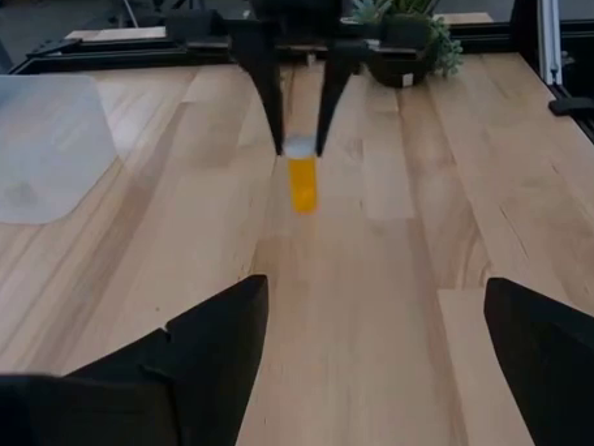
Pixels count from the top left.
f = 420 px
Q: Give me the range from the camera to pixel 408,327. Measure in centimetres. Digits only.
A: 28.9
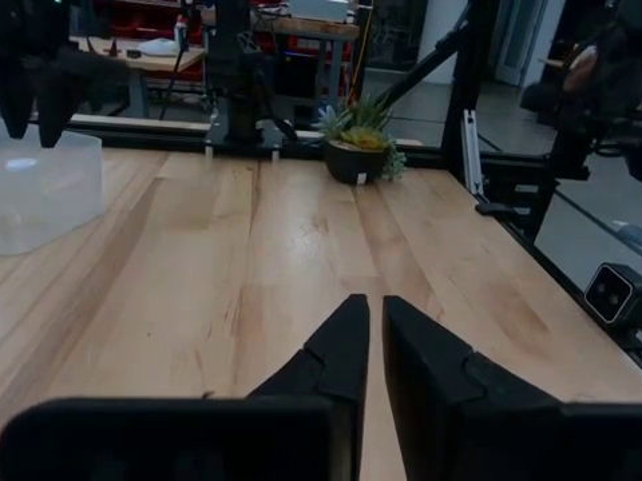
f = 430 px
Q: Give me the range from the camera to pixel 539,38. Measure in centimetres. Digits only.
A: 471.5
